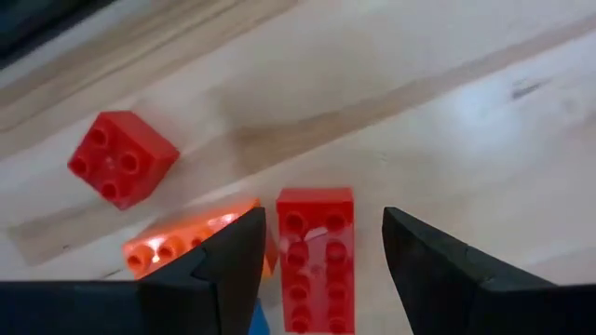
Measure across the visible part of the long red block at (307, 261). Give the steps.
Real size ≈ 2.8 cm
Edges: (281, 261), (353, 261)
Size in pixels = 353 - 281 = 72 px
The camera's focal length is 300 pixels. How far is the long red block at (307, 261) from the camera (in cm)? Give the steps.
Depth = focal length * real size / size in pixels = 300 * 2.8 / 72 = 11.7 cm
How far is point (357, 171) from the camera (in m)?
0.131
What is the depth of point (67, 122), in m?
0.142
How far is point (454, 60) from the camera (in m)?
0.117
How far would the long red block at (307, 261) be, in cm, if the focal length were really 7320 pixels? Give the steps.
Depth = focal length * real size / size in pixels = 7320 * 2.8 / 72 = 284.7 cm
